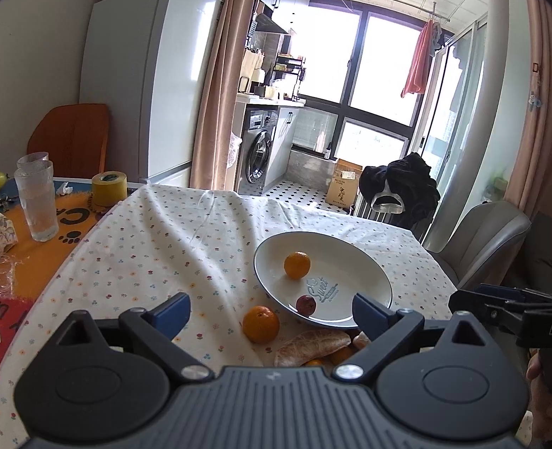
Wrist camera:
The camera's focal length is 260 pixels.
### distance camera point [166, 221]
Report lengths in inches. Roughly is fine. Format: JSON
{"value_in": 17}

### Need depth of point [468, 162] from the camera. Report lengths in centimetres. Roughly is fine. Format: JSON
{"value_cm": 109}

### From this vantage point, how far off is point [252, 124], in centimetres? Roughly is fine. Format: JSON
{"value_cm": 173}

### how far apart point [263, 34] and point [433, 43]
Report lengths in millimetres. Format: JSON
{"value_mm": 1823}

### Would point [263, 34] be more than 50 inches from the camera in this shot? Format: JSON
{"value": true}

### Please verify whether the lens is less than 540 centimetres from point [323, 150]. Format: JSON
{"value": true}

